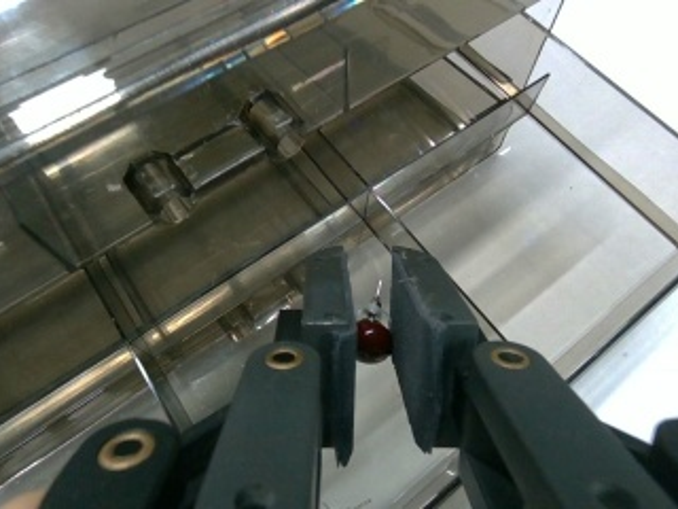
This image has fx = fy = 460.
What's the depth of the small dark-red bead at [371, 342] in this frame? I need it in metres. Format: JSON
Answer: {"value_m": 0.092}
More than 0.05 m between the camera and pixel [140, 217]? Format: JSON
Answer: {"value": true}
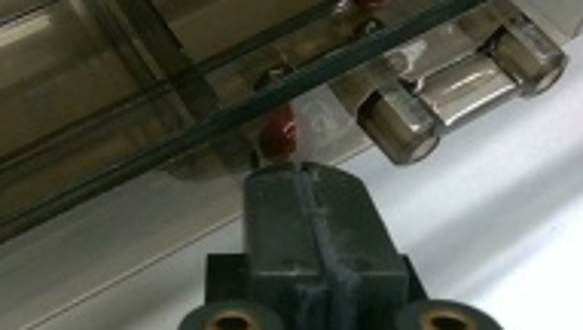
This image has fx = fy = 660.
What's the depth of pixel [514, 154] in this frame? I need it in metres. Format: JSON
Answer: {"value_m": 0.164}
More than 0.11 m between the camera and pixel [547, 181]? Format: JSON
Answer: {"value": true}
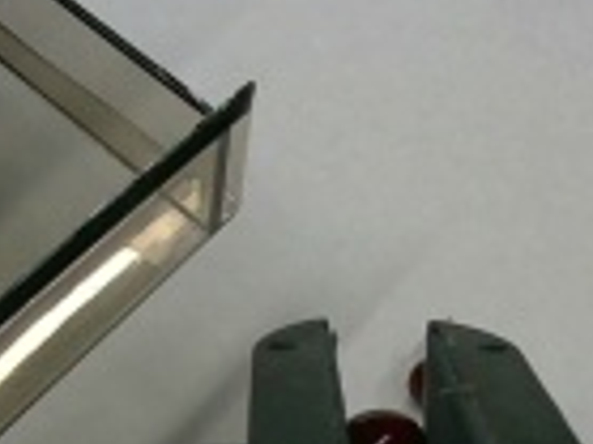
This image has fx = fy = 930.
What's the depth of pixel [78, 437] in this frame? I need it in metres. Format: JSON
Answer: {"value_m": 0.156}
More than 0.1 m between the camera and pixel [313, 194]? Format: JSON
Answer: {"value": true}
